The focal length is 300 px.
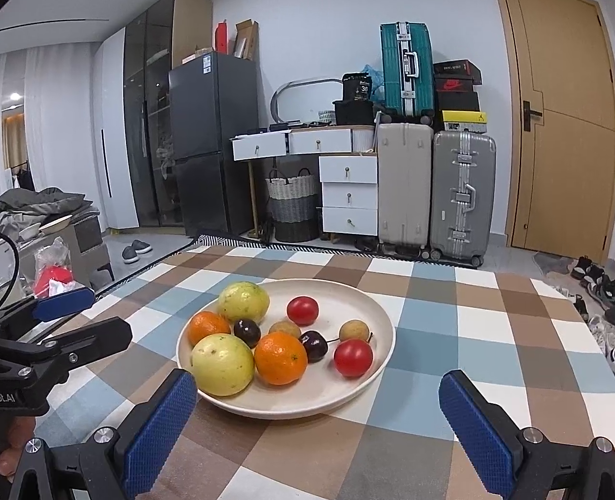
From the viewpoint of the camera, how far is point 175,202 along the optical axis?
247.7cm

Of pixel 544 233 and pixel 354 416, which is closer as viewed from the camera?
pixel 354 416

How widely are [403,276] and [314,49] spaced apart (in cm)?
213.3

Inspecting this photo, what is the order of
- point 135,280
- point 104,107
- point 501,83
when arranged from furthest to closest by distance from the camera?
point 104,107
point 501,83
point 135,280

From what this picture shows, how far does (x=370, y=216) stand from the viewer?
1.70m

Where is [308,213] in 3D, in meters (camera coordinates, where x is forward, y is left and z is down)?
(1.909, -0.004, -0.235)

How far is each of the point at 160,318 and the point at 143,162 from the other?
9.029ft

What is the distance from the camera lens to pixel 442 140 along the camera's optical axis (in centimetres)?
135.8

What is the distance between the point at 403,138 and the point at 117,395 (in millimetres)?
1600

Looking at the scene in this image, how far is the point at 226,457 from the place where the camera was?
0.15m

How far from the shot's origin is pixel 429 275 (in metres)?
0.40

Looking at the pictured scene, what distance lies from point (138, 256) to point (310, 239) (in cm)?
136.5

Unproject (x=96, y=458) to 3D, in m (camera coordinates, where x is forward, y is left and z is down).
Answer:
(0.046, 0.055, 0.050)

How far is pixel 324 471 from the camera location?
144 mm

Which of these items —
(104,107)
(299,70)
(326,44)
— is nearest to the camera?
(326,44)

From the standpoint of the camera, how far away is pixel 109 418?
177 millimetres

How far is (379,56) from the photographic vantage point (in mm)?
1679

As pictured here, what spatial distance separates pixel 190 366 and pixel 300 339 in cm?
9.7

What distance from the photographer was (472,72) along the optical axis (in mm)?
1301

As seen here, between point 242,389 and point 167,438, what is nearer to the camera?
point 167,438

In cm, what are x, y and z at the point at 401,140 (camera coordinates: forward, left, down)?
(145.9, -49.3, -60.0)

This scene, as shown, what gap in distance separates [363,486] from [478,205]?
1.55m

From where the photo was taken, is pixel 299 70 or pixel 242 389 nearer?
pixel 242 389
